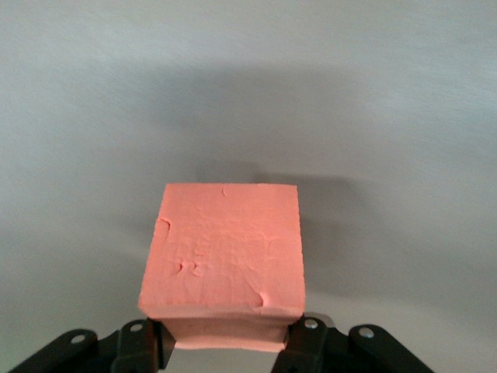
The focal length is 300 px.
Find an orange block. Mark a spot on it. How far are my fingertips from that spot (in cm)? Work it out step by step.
Where the fingertips would meet: pixel (230, 297), depth ≈ 16.4 cm
Orange block: pixel (223, 285), depth ≈ 11.0 cm
Forward = object depth − fingertip depth = 11.0 − 16.4 = -5.4 cm
Right of the fingertips ≈ 0.1 cm
Down from the fingertips ≈ -2.4 cm
Straight-line distance = √(forward² + right² + down²) = √((-5.4)² + 0.1² + (-2.4)²) = 5.9 cm
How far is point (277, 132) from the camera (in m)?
0.185
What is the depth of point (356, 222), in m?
0.189
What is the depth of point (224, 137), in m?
0.196
